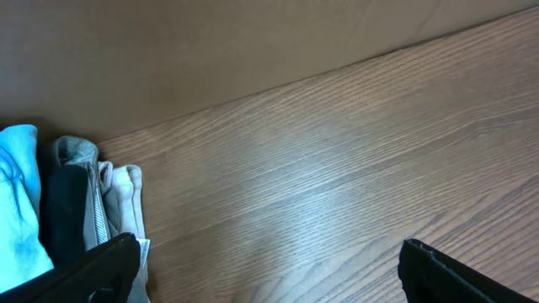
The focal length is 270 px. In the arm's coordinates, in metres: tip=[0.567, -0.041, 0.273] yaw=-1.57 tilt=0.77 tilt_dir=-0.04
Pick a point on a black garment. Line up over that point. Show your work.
Black garment: pixel (62, 205)
Where the gripper would land: (261, 243)
Gap right in the picture ≈ -0.190 m
Gap up in the picture ≈ 0.032 m
Picture right, in the arm's axes = (cos(yaw), sin(yaw)) = (cos(-1.57), sin(-1.57)) = (0.001, -1.000)
Picture up, in the arm's axes = (-sin(yaw), cos(yaw)) = (1.000, 0.001)
Move = gap right * picture right + gap up * picture up = -0.190 * (0.001, -1.000) + 0.032 * (1.000, 0.001) = (0.032, 0.190) m
Goal = tip + move = (0.567, -0.041) + (0.032, 0.190) = (0.599, 0.149) m
Distance to move = sqrt(0.032^2 + 0.190^2) = 0.193 m
Lined up to begin with (within 0.02 m)? 0.193 >= 0.02, so no
